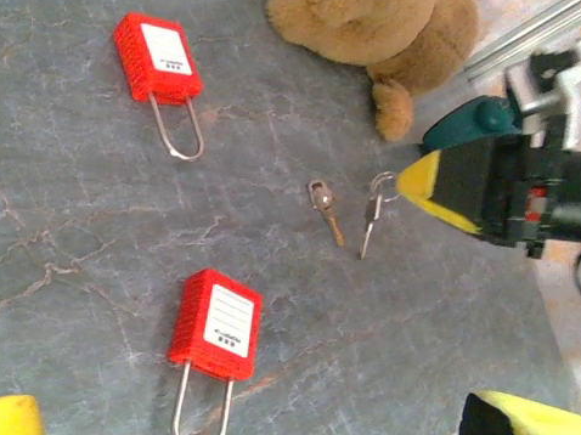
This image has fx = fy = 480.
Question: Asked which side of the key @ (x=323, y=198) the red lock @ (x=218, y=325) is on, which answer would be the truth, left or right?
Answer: left

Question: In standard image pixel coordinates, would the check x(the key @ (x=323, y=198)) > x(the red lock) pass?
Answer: yes

